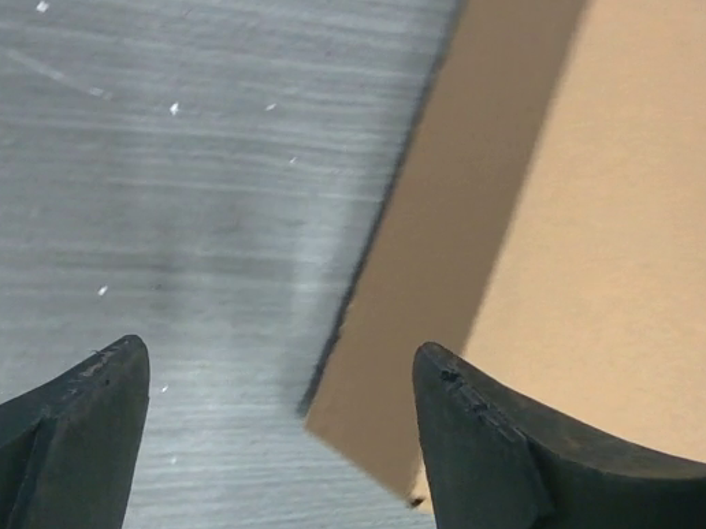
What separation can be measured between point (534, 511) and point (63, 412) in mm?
70

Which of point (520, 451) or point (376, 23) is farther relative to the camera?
point (376, 23)

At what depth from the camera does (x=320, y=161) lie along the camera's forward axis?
0.237 meters

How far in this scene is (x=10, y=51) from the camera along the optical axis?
193 mm

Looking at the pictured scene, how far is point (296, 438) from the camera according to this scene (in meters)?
0.247

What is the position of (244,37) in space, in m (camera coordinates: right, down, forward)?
(-0.041, -0.086, 0.221)

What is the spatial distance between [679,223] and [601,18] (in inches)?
3.03

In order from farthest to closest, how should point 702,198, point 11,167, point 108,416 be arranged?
point 702,198 > point 11,167 > point 108,416

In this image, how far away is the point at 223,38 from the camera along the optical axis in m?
0.219

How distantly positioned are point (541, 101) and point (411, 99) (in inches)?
2.43

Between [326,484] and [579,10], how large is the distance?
0.204 m

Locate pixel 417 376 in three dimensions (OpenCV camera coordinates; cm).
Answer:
(1.5, 2.6, 14.1)

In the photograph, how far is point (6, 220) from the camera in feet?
0.649

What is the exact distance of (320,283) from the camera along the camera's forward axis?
0.798 feet

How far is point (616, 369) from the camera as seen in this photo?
21.9 cm

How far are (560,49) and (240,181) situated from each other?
0.120 metres

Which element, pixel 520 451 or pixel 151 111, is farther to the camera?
pixel 151 111

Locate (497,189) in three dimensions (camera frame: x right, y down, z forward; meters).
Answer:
(0.047, -0.025, 0.205)

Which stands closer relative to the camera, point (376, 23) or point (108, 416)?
point (108, 416)

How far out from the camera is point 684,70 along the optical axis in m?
0.216

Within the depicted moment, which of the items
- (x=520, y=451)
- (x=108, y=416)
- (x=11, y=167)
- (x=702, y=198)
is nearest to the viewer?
(x=520, y=451)

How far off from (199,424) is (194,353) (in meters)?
0.030

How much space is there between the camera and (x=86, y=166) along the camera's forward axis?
0.675 feet
